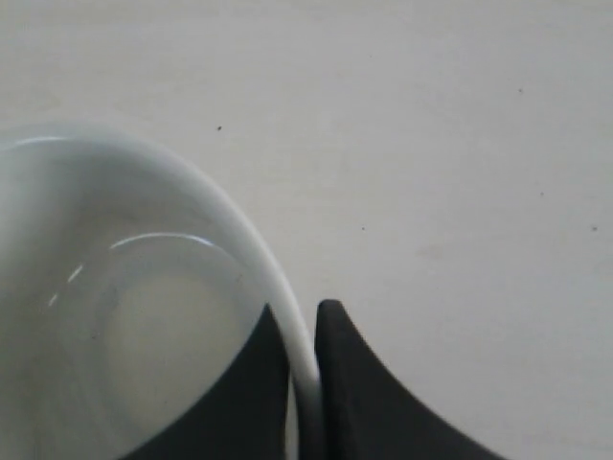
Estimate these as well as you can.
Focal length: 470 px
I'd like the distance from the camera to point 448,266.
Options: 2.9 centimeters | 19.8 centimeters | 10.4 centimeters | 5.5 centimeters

19.8 centimeters

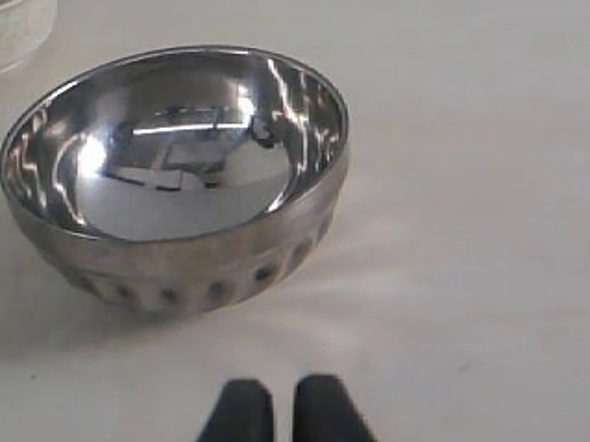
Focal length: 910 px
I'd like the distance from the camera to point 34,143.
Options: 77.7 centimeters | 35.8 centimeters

35.8 centimeters

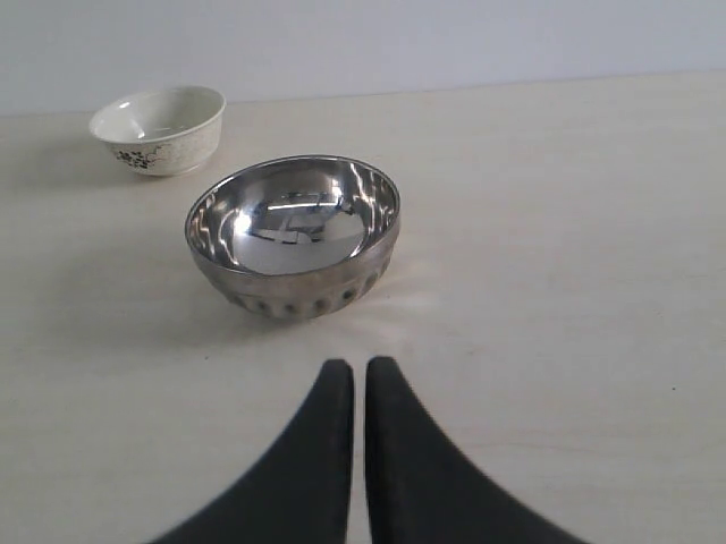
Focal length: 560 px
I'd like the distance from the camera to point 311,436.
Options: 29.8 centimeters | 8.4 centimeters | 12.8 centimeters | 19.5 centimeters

8.4 centimeters

